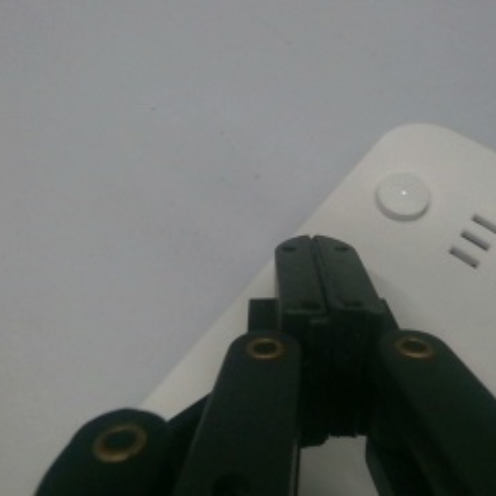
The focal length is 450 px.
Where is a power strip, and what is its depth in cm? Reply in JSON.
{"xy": [476, 240], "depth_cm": 11.5}
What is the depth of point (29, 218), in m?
0.159
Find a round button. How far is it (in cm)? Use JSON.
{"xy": [404, 193], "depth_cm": 12.1}
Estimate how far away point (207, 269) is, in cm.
14.7
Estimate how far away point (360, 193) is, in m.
0.123
